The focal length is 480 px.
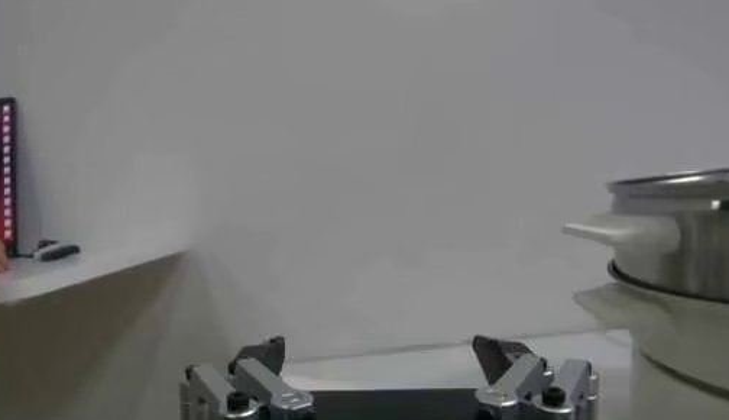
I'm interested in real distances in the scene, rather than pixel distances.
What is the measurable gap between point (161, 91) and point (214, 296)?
1.040 feet

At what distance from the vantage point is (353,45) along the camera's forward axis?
694 millimetres

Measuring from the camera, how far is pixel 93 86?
71.8 centimetres

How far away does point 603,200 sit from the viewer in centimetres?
69.2

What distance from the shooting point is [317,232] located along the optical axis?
2.331ft

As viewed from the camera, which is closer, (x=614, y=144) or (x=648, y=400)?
(x=648, y=400)

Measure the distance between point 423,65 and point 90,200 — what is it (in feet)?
1.783

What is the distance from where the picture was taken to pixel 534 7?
68.2 centimetres

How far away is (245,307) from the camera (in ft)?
2.369

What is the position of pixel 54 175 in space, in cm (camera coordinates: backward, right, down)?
(-72.8, -48.2, -5.3)

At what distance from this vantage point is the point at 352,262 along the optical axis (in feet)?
2.332

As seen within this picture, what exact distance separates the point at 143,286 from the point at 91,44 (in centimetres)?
37.3

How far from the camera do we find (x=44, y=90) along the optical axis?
72.3cm

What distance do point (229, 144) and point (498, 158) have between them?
39.6cm

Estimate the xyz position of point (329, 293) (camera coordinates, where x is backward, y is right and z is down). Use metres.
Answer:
(-0.715, -0.054, 0.126)

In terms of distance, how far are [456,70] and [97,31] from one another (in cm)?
53.6

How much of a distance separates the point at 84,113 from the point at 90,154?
0.202 ft

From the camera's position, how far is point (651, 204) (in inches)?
12.67

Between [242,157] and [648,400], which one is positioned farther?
[242,157]

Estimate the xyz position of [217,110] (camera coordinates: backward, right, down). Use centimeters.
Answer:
(-70.8, -21.8, -14.6)

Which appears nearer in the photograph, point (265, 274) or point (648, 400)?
point (648, 400)
